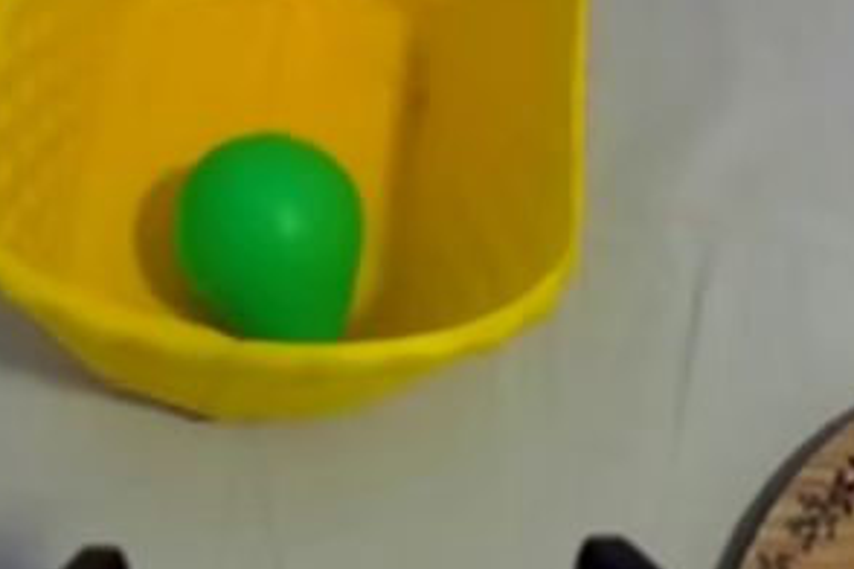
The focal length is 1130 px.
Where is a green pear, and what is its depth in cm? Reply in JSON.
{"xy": [271, 236], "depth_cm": 38.2}
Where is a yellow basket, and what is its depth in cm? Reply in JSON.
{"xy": [27, 100], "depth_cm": 36.2}
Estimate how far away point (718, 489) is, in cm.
44.0
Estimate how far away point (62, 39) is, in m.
0.394
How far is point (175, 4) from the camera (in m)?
0.454
